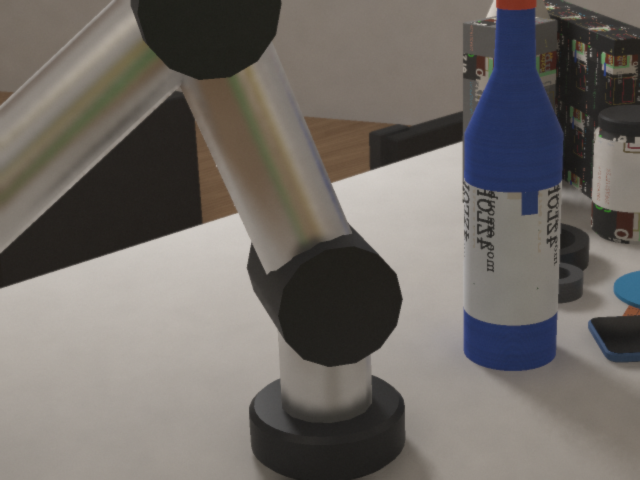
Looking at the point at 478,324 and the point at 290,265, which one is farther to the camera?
the point at 478,324

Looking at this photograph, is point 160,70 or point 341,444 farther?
point 341,444

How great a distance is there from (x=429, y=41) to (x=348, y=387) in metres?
3.355

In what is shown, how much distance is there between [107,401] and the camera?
93.7 cm

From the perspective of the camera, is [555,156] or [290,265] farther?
[555,156]

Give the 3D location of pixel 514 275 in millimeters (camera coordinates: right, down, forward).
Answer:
(151, 28, 932)

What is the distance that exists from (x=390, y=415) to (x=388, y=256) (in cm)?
39.9

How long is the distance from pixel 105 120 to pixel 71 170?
1.51 inches

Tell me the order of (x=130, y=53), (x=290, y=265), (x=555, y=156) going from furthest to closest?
(x=555, y=156), (x=290, y=265), (x=130, y=53)

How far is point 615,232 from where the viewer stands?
3.985ft

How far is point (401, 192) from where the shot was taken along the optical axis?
1406 mm

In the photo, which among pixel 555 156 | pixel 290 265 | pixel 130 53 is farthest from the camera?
pixel 555 156

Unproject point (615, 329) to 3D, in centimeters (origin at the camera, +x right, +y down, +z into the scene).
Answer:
(24.8, 7.5, 100.5)

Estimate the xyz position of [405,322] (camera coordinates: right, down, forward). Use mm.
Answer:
(75, 73, 1057)

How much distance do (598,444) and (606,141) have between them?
1.417 feet

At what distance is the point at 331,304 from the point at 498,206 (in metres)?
0.203

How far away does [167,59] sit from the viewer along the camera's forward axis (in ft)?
2.277

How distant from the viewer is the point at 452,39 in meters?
4.022

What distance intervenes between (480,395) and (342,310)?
0.642 ft

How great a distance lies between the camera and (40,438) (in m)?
0.886

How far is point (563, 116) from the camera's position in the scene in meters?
1.407

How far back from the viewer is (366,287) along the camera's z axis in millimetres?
778

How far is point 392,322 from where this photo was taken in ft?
2.597
